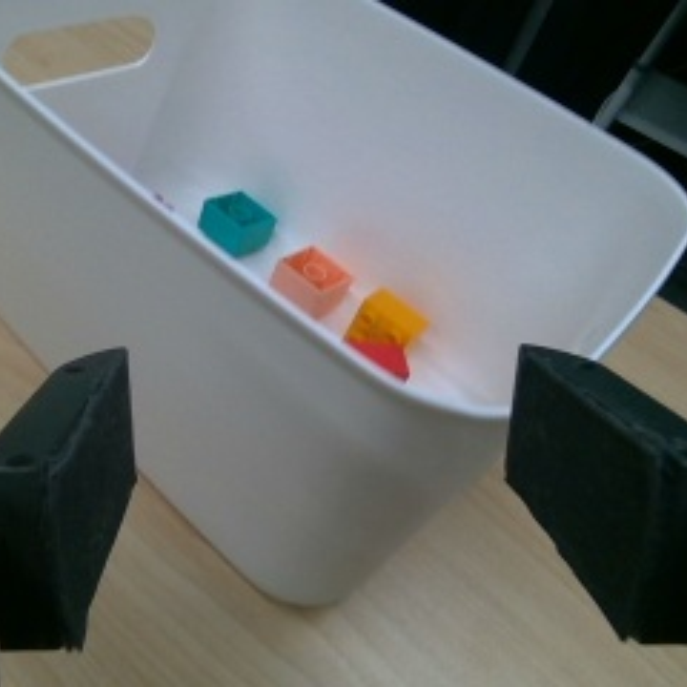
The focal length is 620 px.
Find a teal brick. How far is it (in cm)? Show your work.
Position in the image: (236, 221)
Endpoints: (212, 198), (263, 248)
Apparent size = sqrt((263 - 212)^2 + (248 - 198)^2) = 71 px
Real size ≈ 4.1 cm
Distance = focal length * real size / apparent size = 620 * 4.1 / 71 = 35.8 cm
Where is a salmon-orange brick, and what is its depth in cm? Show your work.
Position in the image: (310, 281)
Endpoints: (289, 258), (336, 304)
Apparent size = sqrt((336 - 289)^2 + (304 - 258)^2) = 66 px
Real size ≈ 3.6 cm
Distance = focal length * real size / apparent size = 620 * 3.6 / 66 = 33.8 cm
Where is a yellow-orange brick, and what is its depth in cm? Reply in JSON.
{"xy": [385, 316], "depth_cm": 31.0}
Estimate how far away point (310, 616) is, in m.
0.242
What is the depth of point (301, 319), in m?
0.136
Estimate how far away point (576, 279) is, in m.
0.263
